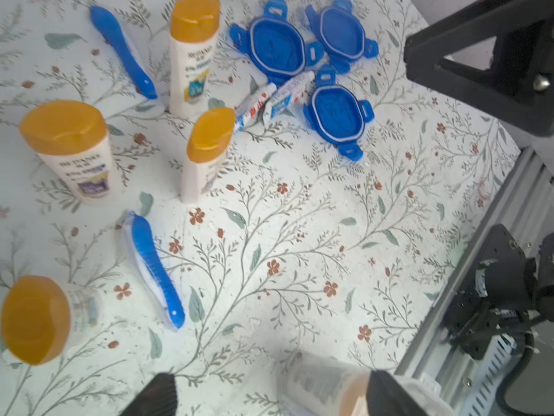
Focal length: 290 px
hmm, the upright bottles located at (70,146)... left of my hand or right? Looks like left.
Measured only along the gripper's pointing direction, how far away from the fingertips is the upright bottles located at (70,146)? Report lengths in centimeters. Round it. I'd say 11cm.
